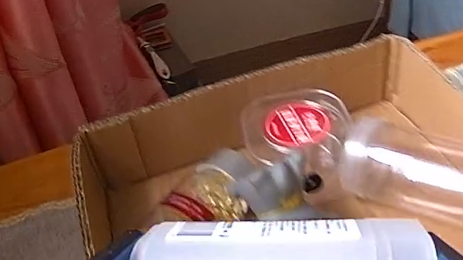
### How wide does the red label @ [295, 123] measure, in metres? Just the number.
0.045

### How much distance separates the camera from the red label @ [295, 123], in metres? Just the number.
0.344

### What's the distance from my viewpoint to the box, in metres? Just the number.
0.347

